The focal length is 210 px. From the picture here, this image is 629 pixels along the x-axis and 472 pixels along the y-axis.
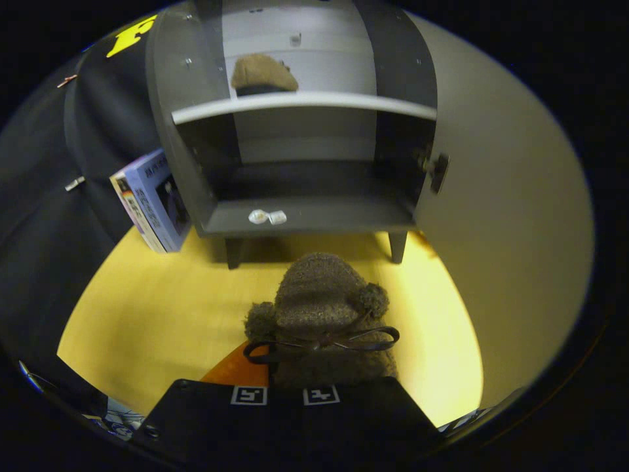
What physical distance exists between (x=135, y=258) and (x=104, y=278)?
0.111 meters

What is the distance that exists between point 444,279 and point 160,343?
525 mm

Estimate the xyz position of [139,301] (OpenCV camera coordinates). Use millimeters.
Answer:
(-330, 142, 292)

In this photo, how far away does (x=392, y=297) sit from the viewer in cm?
32.8

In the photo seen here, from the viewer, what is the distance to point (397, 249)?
36.8cm

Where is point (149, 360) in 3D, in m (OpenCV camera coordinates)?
(-0.250, 0.225, 0.204)

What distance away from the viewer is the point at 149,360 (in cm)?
20.3

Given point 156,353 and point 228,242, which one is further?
point 228,242

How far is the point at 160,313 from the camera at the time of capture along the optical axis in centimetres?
28.0

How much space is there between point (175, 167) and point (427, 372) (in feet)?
1.536

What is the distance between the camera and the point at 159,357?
0.213m

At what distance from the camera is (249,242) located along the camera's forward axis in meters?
0.434

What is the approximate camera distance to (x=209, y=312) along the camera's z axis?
29.6cm

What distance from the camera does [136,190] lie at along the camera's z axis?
27.9 centimetres

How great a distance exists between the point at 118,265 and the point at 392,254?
62.1 cm

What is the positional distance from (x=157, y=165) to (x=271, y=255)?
312 millimetres

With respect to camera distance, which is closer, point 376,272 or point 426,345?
point 426,345

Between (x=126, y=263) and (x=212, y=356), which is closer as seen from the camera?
(x=212, y=356)

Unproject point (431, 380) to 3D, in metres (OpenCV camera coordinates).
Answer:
(0.185, 0.236, 0.207)

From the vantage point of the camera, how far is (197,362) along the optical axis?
223 millimetres

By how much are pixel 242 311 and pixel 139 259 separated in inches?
12.46
